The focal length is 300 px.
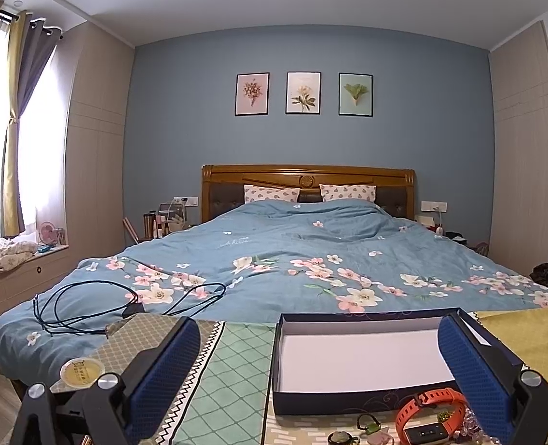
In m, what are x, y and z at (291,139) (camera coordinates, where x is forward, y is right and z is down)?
(2.448, 0.137, -0.701)

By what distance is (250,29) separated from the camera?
93.71 inches

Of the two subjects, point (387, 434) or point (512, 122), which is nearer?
point (387, 434)

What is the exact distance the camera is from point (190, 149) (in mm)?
2587

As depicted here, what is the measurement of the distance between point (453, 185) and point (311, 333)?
2469mm

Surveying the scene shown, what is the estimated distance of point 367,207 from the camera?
6.712ft

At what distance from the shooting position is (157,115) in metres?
2.599

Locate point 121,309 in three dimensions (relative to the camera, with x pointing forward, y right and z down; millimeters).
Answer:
(672, -400, 215)

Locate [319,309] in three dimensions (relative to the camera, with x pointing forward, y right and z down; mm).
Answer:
(628, 96, 192)

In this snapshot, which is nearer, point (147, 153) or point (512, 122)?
point (512, 122)

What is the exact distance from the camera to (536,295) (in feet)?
2.074

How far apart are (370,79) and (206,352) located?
255.6cm

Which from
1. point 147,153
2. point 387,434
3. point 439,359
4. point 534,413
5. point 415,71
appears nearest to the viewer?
point 534,413

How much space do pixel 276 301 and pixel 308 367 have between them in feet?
1.080

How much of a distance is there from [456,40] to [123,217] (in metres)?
3.718

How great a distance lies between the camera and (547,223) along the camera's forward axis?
1446 millimetres

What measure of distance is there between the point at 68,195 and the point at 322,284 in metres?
2.222

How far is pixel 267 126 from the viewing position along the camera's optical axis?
8.085ft

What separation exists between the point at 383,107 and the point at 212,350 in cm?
246.8

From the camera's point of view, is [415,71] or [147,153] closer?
[415,71]

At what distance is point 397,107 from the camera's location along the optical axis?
228.1cm

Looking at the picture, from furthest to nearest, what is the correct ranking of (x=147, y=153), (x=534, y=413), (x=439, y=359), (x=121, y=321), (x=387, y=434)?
(x=147, y=153) → (x=121, y=321) → (x=439, y=359) → (x=387, y=434) → (x=534, y=413)

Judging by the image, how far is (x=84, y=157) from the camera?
6.964 ft
